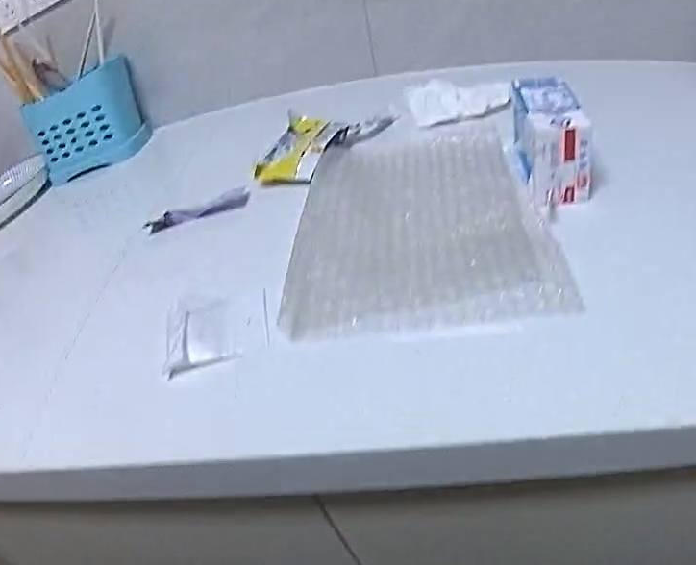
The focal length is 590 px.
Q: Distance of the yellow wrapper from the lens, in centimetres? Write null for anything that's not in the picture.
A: About 55.6 cm
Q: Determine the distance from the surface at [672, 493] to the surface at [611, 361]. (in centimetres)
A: About 10.5 cm
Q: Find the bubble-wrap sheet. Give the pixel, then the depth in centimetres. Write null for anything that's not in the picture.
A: [425, 239], 41.8 cm
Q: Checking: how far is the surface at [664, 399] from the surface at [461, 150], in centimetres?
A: About 31.3 cm
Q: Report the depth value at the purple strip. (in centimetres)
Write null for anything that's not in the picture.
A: About 55.1 cm
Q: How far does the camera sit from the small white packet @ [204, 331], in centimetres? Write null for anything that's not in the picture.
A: About 40.8 cm
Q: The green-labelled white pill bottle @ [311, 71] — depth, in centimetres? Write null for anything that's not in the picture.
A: null
